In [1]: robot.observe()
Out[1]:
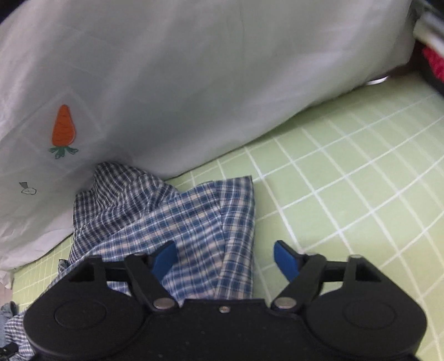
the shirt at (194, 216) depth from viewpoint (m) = 0.210
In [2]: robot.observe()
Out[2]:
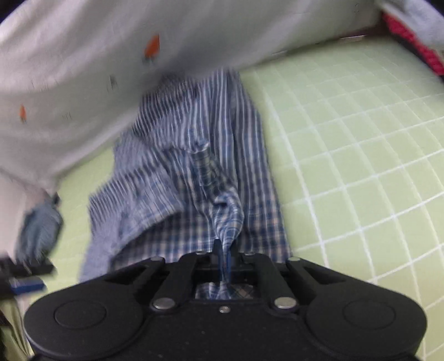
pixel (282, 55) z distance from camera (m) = 0.358
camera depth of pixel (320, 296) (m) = 0.056
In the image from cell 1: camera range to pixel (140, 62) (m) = 0.133
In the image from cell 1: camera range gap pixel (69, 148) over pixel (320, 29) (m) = 0.076
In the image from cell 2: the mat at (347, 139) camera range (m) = 0.243
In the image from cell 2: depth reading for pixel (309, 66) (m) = 0.363
